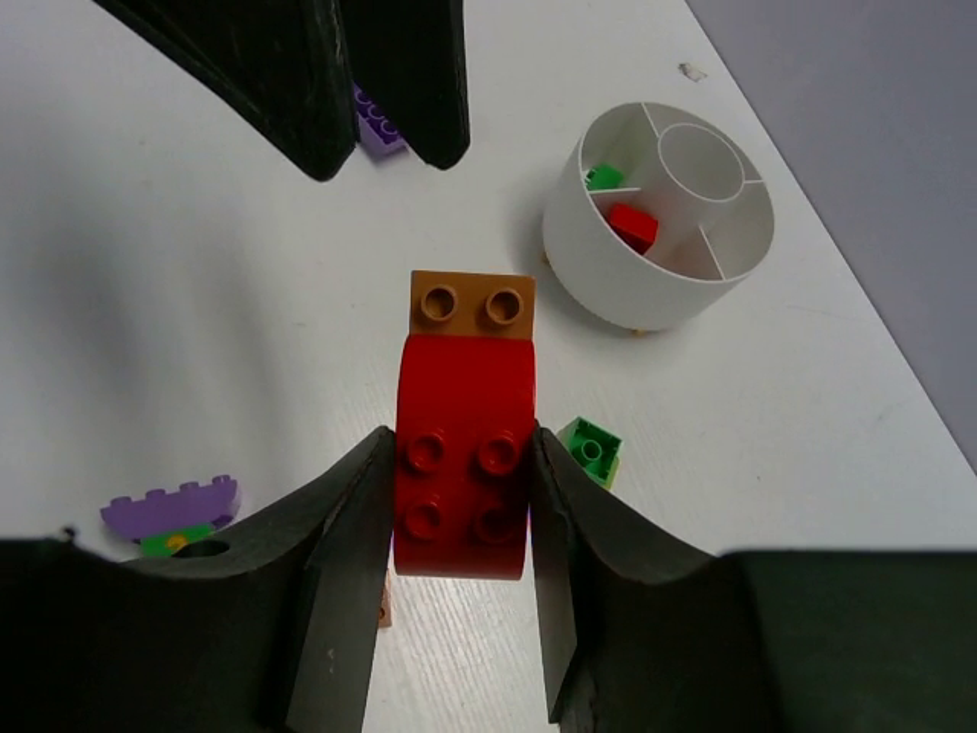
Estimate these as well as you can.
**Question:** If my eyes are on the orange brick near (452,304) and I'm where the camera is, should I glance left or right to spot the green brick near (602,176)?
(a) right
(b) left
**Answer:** (a) right

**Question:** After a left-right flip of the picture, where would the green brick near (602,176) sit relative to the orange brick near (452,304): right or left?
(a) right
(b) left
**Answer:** (b) left

